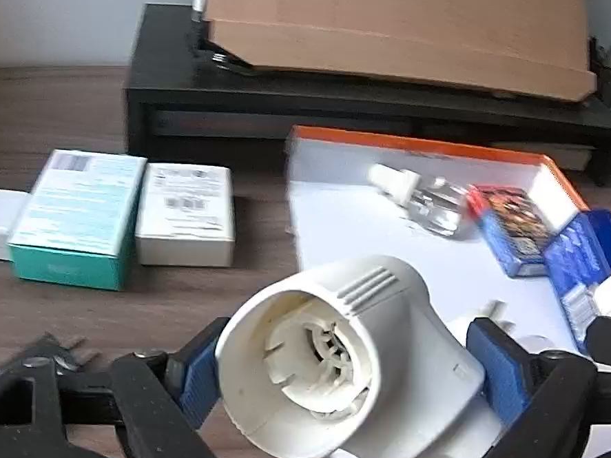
Suppose the lens is sharp at the distance of the white plastic fitting. Is the black riser blurry from being behind the focus or in front of the focus?
(1) in front of the focus
(2) behind the focus
Answer: 2
After a quarter turn clockwise of the image, which of the black riser or the white plastic fitting lies closer to the left edge?
(1) the white plastic fitting
(2) the black riser
Answer: 1
